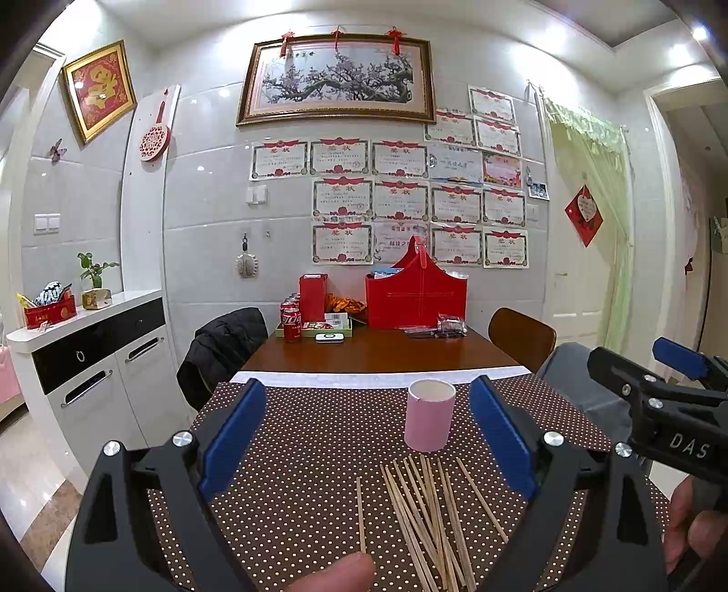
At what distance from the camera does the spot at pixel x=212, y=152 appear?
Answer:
The spot at pixel x=212, y=152 appears at a camera distance of 43.3 in.
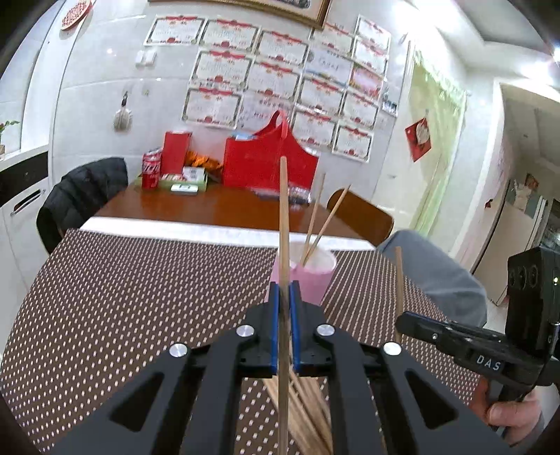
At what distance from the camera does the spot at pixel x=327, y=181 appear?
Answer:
The spot at pixel x=327, y=181 appears at a camera distance of 48.8 in.
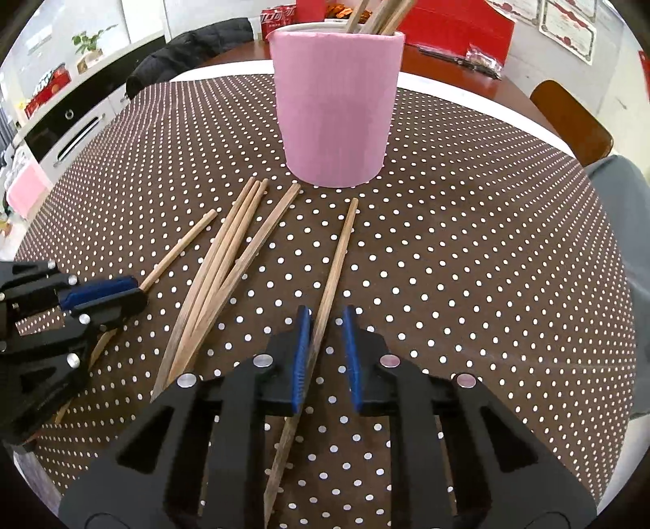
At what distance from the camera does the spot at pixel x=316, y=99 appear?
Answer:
The spot at pixel x=316, y=99 appears at a camera distance of 4.8 in.
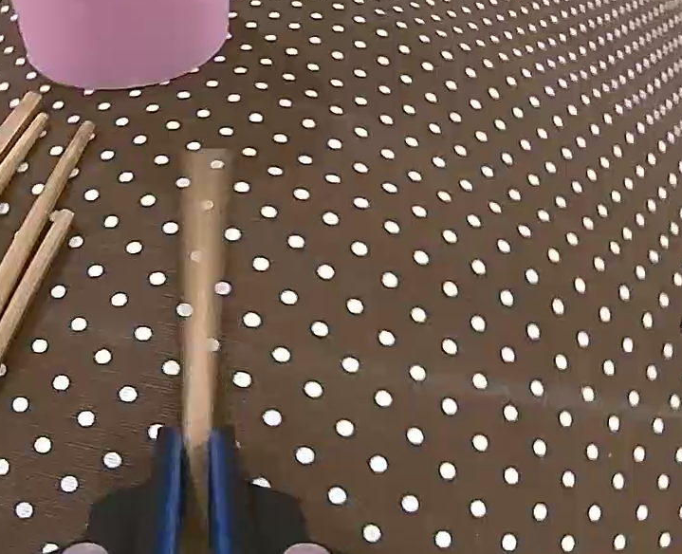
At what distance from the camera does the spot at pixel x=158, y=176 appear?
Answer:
The spot at pixel x=158, y=176 appears at a camera distance of 6.4 in.
